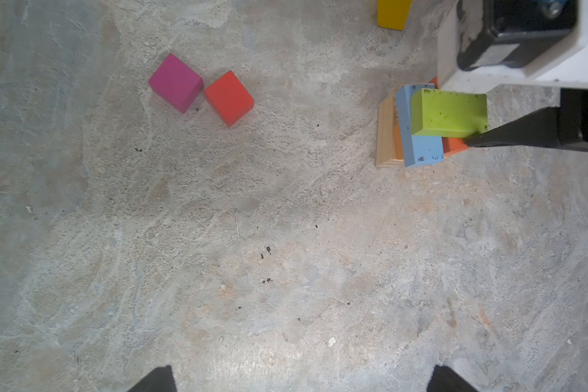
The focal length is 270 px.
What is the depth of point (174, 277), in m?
0.23
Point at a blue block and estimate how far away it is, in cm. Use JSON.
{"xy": [423, 149], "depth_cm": 22.3}
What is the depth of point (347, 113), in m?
0.27
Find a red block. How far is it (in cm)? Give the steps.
Location: (227, 94)
Edges: (215, 109), (244, 87)
Size in the image = sqrt((244 - 215)^2 + (109 - 87)^2) = 36 px
Physical size ≈ 3.1 cm
Depth = focal length * physical size / size in the image = 270 * 3.1 / 36 = 23.2 cm
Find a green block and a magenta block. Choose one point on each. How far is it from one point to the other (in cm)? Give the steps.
Green block: at (450, 114), depth ≈ 21.2 cm
Magenta block: at (175, 82), depth ≈ 22.2 cm
Offset across the image ≈ 22.0 cm
Depth offset = 22.2 - 21.2 = 1.0 cm
Straight-line distance = sqrt(offset across the image^2 + depth offset^2) = sqrt(22.0^2 + 1.0^2) = 22.0 cm
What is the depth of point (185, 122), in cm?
23.8
